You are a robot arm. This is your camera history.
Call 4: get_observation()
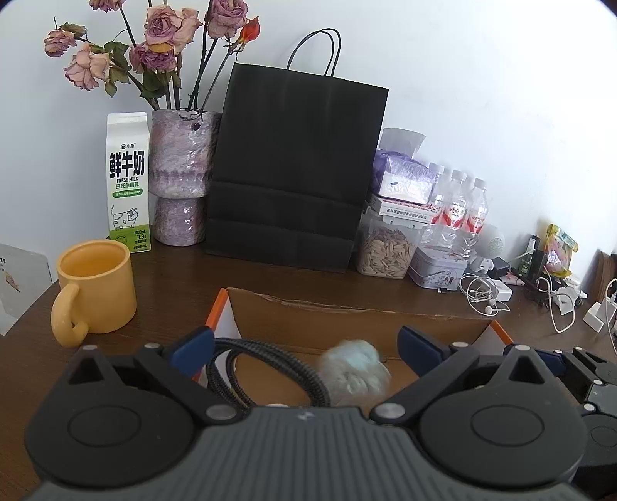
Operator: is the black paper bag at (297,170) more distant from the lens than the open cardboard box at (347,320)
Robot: yep
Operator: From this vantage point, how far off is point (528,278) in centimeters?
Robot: Point (528,278) sits about 62.2 centimetres away.
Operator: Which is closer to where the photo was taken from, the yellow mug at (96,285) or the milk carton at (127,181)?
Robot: Going with the yellow mug.
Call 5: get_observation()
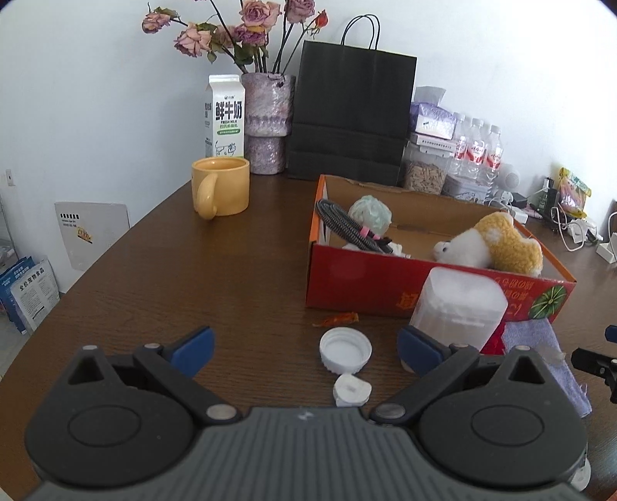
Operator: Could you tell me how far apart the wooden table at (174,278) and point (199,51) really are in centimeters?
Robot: Estimated: 43.8 centimetres.
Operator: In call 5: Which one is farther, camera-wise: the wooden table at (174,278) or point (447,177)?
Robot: I'd go with point (447,177).
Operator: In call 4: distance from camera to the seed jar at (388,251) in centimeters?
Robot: Looks like 49.9 centimetres.
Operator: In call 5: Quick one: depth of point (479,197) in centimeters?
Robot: 61.7 centimetres, roughly.
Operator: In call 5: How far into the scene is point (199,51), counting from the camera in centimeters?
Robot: Depth: 41.8 centimetres.
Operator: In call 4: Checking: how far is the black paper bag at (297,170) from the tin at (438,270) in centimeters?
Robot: About 31.5 centimetres, straight-line.
